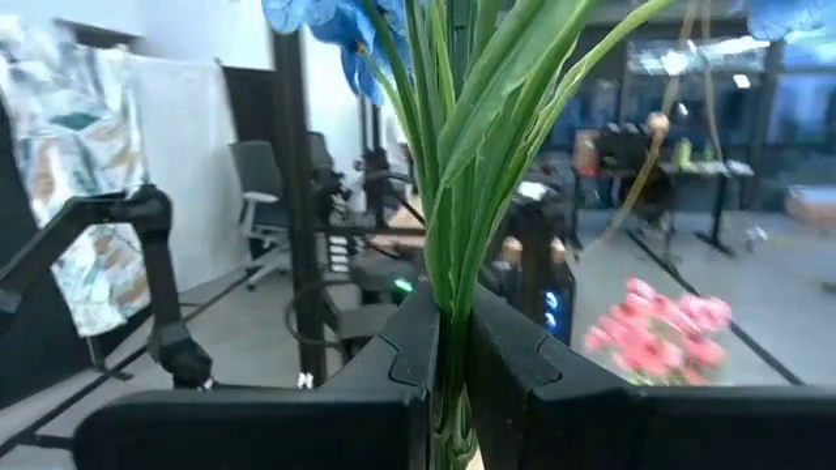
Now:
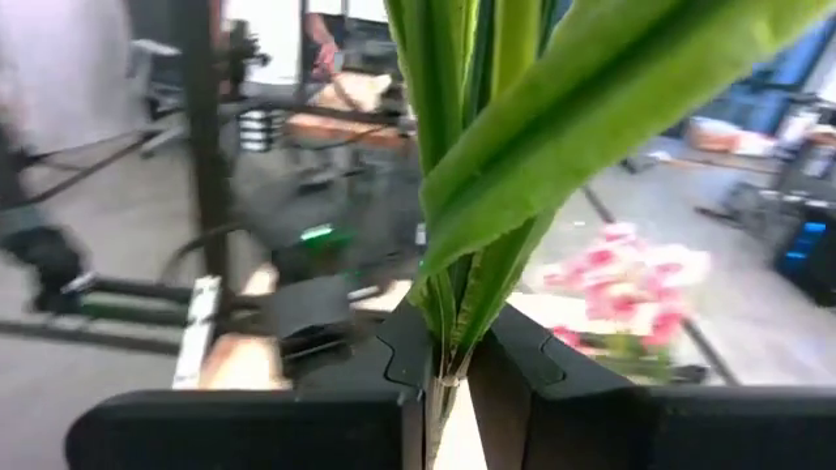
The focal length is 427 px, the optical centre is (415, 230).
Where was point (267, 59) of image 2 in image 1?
[349, 194]
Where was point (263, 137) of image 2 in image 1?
[349, 261]
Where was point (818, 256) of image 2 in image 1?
out of view
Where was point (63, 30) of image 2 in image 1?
[195, 194]
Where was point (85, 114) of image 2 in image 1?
[206, 257]
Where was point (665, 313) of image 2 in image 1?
[694, 354]
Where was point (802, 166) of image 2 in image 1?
out of view
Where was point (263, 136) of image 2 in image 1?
[348, 259]
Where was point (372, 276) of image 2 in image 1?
hidden
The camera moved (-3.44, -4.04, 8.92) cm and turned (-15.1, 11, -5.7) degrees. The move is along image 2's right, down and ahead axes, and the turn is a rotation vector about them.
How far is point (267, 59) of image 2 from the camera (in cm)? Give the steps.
Same point in image 1: (349, 194)
Lens distortion: small
With the camera's turn undone = (349, 194) rotated by (15.1, -11, 5.7) degrees = (264, 58)
Disparity in x = 264 - 267 = -3 px, too small to triangulate
Estimated depth: about 161.5 cm
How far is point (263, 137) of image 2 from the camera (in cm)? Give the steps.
Same point in image 1: (349, 261)
Lens distortion: small
With the camera's turn undone = (349, 261) rotated by (15.1, -11, 5.7) degrees = (262, 134)
Disparity in y = 134 - 137 = -3 px, too small to triangulate
Estimated depth: about 165.7 cm
